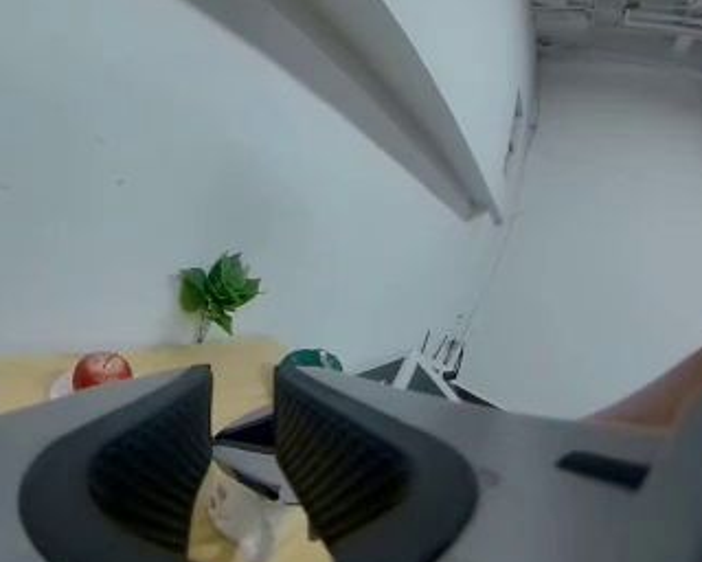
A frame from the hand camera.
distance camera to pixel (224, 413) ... 1.7 feet
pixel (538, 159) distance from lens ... 9.1 feet
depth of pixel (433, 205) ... 5.2 feet
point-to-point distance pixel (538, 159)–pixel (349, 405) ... 10.9 feet
